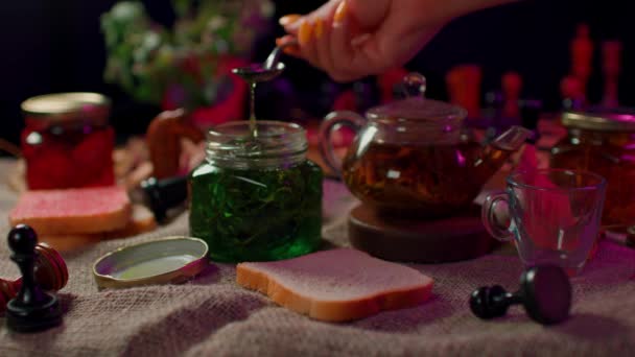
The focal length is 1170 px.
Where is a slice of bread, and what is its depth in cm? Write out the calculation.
Pixel: (336, 284)
Edges: (236, 278), (430, 288)
Span in the image = √((430 - 236)² + (288 - 278)²) = 194 px
Actual span ≈ 12.7 cm
Distance = focal length · actual span / span in the image = 1170 · 12.7 / 194 = 76.6 cm
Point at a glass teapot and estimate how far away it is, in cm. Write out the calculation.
Pixel: (416, 155)
Edges: (322, 148), (503, 161)
Span in the image = √((503 - 322)² + (161 - 148)²) = 181 px
Actual span ≈ 13.2 cm
Distance = focal length · actual span / span in the image = 1170 · 13.2 / 181 = 85.3 cm
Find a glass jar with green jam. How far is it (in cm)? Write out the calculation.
Pixel: (256, 193)
Edges: (256, 260), (258, 121)
Span in the image = √((258 - 256)² + (260 - 121)²) = 139 px
Actual span ≈ 9.9 cm
Distance = focal length · actual span / span in the image = 1170 · 9.9 / 139 = 83.3 cm
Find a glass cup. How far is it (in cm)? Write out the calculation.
Pixel: (548, 215)
Edges: (483, 214), (601, 216)
Span in the image = √((601 - 483)² + (216 - 214)²) = 118 px
Actual span ≈ 7.8 cm
Distance = focal length · actual span / span in the image = 1170 · 7.8 / 118 = 77.3 cm
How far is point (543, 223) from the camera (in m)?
0.766
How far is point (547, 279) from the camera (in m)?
0.704
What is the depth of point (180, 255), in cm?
84.4
